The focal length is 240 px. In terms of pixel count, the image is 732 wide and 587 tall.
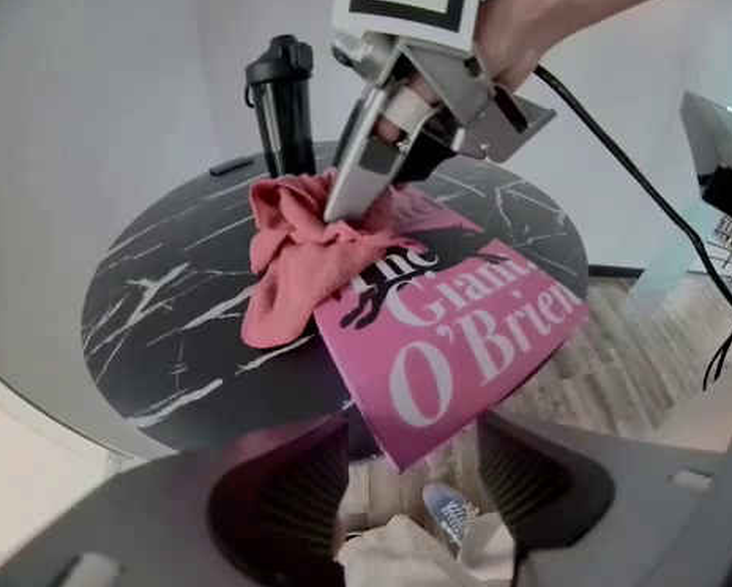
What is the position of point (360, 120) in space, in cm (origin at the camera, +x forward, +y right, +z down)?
(11.9, -0.6, -9.8)

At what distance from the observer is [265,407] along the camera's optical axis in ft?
0.438

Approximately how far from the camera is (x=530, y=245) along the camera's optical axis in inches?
9.05

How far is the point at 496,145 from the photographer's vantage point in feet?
0.432

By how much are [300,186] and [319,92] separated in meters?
0.935

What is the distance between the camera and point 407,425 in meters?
0.094

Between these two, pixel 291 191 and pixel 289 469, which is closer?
pixel 289 469

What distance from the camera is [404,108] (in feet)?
0.360

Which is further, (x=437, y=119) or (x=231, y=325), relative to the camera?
(x=231, y=325)

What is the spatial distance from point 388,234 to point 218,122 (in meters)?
1.170

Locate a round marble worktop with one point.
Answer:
(175, 319)

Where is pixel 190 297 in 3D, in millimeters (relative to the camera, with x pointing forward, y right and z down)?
(208, -168, 3)

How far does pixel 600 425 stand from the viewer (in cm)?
62.1

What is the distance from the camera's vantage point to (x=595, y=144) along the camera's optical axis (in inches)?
27.01

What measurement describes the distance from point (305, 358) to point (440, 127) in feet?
0.603

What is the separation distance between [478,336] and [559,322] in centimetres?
5.7

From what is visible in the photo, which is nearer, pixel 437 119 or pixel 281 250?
pixel 437 119

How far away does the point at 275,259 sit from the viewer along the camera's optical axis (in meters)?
0.185
